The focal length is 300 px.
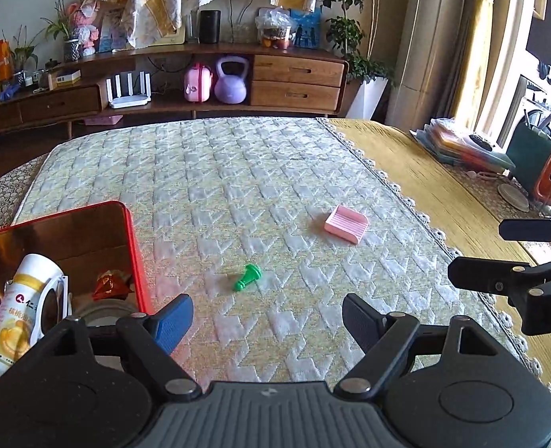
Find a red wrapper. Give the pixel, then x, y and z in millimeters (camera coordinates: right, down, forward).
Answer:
(110, 285), at (-124, 46, 197)

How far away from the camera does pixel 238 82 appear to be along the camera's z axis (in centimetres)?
144.2

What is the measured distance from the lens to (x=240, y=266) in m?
0.268

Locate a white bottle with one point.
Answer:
[19,312]

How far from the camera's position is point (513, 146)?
0.503m

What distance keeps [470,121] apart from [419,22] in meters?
0.653

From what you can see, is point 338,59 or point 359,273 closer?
point 359,273

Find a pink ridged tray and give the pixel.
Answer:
[346, 224]

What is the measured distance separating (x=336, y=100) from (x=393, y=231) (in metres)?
1.444

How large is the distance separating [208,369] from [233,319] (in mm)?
47

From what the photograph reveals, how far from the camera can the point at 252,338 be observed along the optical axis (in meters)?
0.214

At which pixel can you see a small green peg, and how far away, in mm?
[247,276], 250 mm

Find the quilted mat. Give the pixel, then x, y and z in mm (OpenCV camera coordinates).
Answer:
[232,185], at (-53, -48, 366)

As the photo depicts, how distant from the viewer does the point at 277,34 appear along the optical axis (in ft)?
4.546

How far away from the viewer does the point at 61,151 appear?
0.381 m

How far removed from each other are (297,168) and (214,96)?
133.5 centimetres

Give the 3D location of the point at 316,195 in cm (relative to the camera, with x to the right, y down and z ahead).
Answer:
(5.1, -3.5, 37.0)

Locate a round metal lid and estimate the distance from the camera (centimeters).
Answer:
[106, 314], 17.6 centimeters

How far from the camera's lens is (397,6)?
133.8 centimetres

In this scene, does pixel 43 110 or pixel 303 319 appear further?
pixel 43 110

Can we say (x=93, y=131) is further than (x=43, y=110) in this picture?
Yes

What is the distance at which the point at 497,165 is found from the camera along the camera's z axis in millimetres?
502

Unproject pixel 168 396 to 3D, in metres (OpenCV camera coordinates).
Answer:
(-0.022, 0.036, 0.052)
